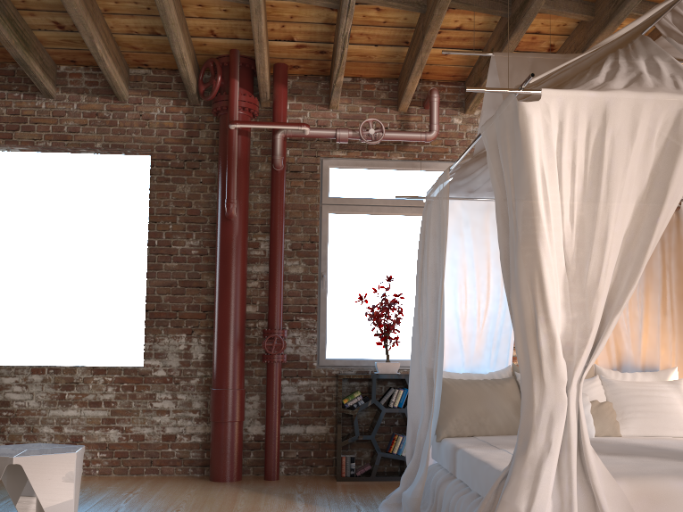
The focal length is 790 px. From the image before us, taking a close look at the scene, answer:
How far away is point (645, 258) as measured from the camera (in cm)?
315

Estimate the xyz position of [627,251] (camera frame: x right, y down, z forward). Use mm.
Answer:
(1191, -20, 3254)

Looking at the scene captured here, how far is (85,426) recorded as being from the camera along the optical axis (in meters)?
6.35

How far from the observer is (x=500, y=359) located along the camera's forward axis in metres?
5.36

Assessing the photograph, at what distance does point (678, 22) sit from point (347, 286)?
140 inches

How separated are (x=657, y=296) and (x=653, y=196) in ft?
8.17

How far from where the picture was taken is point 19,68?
6682 mm

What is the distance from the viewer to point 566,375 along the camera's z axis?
3.08 metres

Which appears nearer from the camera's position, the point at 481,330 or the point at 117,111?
the point at 481,330

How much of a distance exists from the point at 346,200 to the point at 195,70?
162 cm

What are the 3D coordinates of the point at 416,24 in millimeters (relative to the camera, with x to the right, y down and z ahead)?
(546, -1696, 5864)

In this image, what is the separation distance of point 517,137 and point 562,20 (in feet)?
9.52

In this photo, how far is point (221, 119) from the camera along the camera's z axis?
646cm

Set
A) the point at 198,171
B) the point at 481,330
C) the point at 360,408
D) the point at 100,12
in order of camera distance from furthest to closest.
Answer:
the point at 198,171
the point at 360,408
the point at 100,12
the point at 481,330

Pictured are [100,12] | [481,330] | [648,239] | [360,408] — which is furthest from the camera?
[360,408]

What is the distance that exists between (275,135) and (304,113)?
54 centimetres

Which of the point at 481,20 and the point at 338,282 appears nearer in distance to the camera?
the point at 481,20

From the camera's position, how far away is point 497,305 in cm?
537

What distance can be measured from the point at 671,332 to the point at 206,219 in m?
3.74

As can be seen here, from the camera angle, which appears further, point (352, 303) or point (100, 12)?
point (352, 303)

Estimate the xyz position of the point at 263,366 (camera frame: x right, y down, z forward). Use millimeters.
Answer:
(-637, 914, 6499)

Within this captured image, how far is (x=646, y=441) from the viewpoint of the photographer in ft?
15.2

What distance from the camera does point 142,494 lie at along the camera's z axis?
18.1 feet
